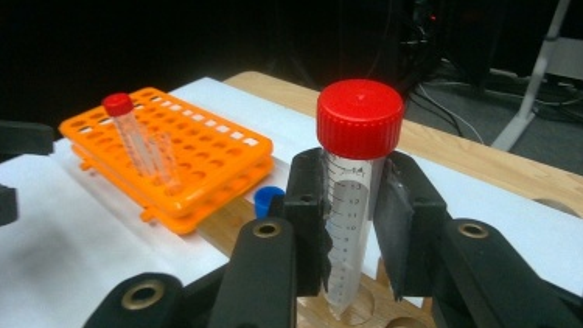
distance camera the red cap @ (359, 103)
About 7.0 cm from the camera.
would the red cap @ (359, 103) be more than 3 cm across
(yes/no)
no
